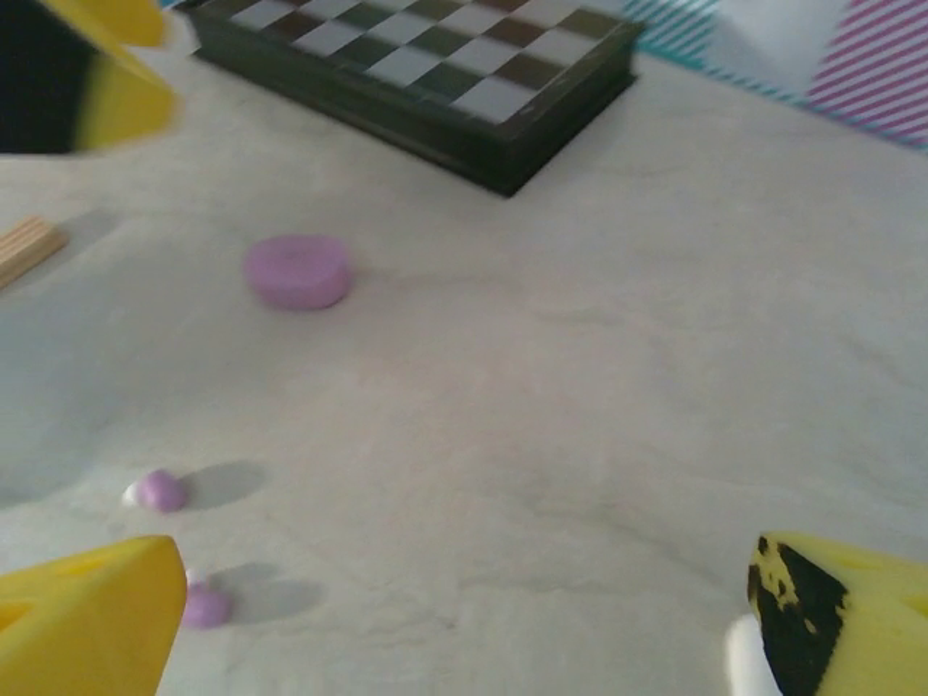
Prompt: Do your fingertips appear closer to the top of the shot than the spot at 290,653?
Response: Yes.

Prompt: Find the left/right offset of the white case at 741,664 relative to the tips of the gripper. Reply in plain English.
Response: About 10.0 centimeters right.

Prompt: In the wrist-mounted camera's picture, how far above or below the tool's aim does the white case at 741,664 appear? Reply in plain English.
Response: 11.8 centimeters down in the tool frame.

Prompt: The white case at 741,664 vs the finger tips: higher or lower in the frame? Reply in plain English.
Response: In the frame, the white case at 741,664 appears lower than the finger tips.

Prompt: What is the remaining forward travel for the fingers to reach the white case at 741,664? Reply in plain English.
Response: 6.4 centimeters or so.

